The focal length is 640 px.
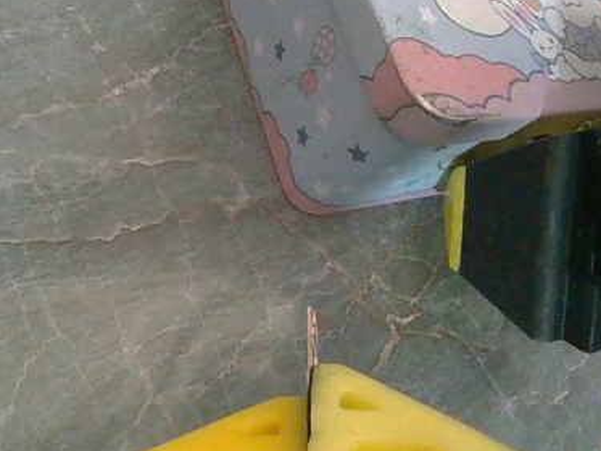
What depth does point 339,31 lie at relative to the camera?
0.179 meters

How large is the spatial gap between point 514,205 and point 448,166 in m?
0.029

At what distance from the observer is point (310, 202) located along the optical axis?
21.4 centimetres

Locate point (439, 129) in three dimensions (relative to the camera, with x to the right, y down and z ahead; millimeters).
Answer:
(36, -25, 163)

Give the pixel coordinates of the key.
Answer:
[313,345]

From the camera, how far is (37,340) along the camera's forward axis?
16.7cm

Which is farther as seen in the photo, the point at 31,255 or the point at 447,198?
the point at 447,198

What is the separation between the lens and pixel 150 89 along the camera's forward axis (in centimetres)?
20.8

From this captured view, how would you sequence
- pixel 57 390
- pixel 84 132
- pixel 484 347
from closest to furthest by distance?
1. pixel 57 390
2. pixel 84 132
3. pixel 484 347

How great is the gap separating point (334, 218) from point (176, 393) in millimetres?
81

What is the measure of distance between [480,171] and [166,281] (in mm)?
99

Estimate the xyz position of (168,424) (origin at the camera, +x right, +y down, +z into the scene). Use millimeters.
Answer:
(-35, 53, 175)

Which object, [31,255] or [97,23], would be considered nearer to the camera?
[31,255]

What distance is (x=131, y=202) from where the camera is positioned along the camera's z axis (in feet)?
0.628

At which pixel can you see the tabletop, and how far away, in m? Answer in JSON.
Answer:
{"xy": [2, 108], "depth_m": 0.183}

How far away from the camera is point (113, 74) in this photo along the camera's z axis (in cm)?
20.4

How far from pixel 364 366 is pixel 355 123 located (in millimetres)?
80

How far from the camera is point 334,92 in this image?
0.607 ft

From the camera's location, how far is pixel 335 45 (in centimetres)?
18.1
